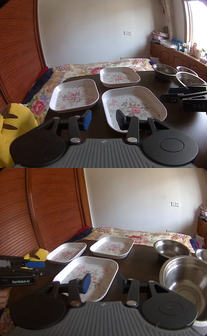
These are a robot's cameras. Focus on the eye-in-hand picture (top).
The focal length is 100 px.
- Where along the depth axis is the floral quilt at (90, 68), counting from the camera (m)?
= 1.18
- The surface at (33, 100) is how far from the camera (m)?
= 0.56
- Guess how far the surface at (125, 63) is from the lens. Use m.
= 1.29
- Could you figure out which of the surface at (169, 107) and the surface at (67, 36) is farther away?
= surface at (67, 36)
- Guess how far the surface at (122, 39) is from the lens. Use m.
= 1.83
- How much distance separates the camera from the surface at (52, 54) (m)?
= 1.81
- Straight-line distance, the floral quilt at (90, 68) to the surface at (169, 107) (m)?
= 1.06
